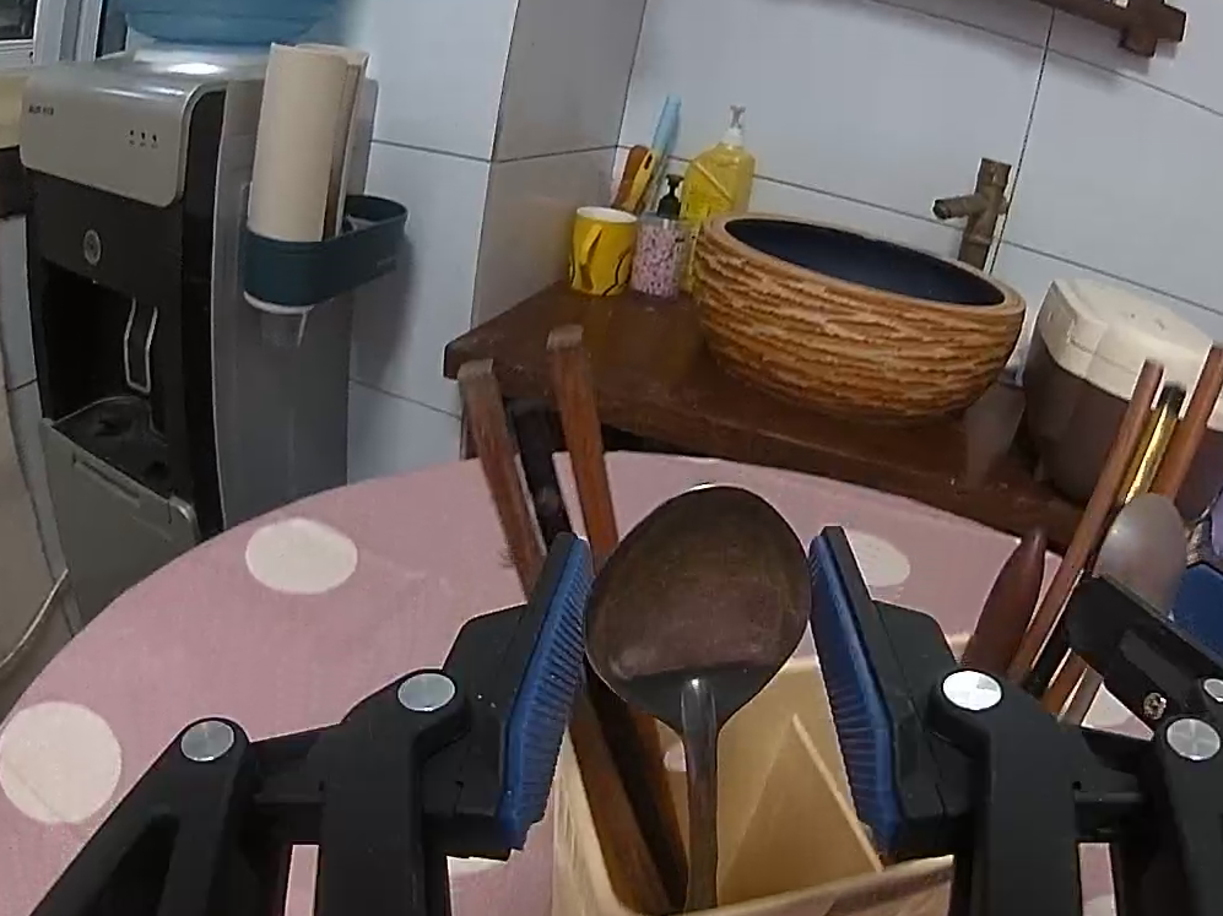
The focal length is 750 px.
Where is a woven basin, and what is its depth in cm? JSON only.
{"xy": [832, 318], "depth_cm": 68.6}
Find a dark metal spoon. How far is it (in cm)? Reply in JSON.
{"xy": [702, 595], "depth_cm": 11.2}
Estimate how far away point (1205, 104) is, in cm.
90.1
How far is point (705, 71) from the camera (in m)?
1.055
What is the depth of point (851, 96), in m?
1.023
